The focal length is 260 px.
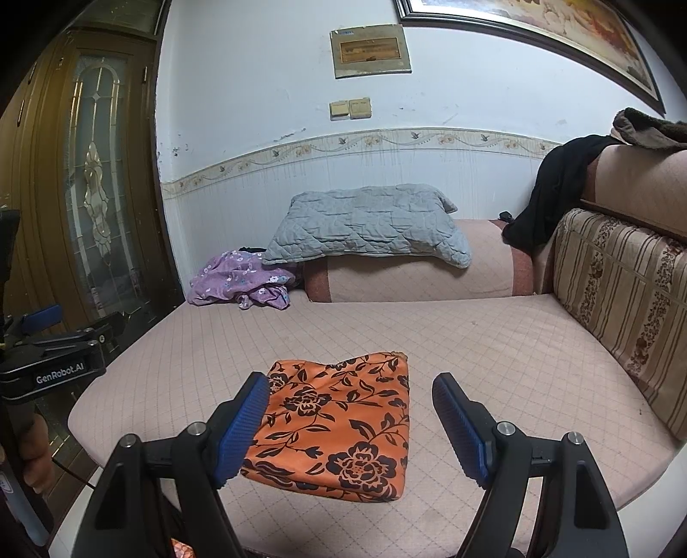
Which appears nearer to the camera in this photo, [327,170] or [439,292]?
[439,292]

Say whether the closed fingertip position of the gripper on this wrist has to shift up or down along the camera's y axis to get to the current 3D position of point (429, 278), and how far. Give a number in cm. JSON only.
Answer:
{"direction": "up", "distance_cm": 9.9}

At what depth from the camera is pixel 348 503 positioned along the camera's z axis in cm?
26.1

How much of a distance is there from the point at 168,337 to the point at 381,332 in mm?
617

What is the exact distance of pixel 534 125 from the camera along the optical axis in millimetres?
714

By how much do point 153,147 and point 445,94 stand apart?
1352 mm

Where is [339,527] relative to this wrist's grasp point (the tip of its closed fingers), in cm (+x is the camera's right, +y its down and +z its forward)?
(-1.1, 23.6, 10.1)

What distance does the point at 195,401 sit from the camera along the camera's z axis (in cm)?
43.1

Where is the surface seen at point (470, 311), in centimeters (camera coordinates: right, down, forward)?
(33.9, 3.2, 68.4)

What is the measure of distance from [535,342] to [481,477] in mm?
612

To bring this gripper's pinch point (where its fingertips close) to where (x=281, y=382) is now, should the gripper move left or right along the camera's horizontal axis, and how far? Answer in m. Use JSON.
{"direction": "left", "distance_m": 0.111}

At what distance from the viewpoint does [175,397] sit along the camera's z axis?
435 mm

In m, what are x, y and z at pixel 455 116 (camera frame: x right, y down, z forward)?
(0.415, -0.709, 0.783)

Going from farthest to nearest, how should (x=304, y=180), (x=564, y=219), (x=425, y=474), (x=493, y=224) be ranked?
(x=304, y=180)
(x=493, y=224)
(x=564, y=219)
(x=425, y=474)

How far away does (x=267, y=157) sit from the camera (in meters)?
0.957

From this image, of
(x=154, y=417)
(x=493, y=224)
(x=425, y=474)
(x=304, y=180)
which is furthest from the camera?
(x=304, y=180)

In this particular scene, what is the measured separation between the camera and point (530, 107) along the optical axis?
685mm

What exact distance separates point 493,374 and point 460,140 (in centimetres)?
85.7

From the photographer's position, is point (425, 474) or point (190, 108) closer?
point (425, 474)

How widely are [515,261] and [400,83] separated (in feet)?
2.613

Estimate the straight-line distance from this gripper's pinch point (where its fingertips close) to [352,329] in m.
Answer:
0.533

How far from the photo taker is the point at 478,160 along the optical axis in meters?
0.835

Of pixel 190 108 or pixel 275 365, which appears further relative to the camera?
pixel 190 108

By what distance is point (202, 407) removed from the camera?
0.417 m

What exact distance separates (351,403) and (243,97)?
4.081 ft

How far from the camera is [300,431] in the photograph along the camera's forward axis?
32.0 centimetres

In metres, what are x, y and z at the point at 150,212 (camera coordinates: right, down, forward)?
(-0.959, -0.422, 0.968)
